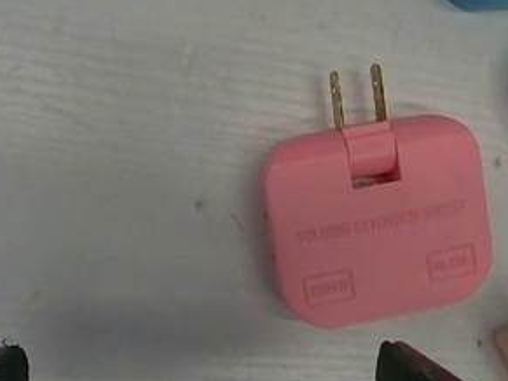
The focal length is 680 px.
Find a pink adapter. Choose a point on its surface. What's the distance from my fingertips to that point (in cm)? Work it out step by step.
Where the fingertips would meet: pixel (203, 354), depth ~ 14.8 cm
Pink adapter: pixel (376, 205), depth ~ 19.3 cm
Ahead = object depth - fingertip depth = 19.3 - 14.8 = 4.5 cm
Right of the fingertips ~ 4.6 cm
Down from the fingertips ~ -3.5 cm
Straight-line distance = sqrt(ahead**2 + right**2 + down**2) = sqrt(4.5**2 + 4.6**2 + (-3.5)**2) = 7.3 cm
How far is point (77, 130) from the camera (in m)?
0.197
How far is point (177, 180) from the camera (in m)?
0.202
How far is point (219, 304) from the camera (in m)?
0.208
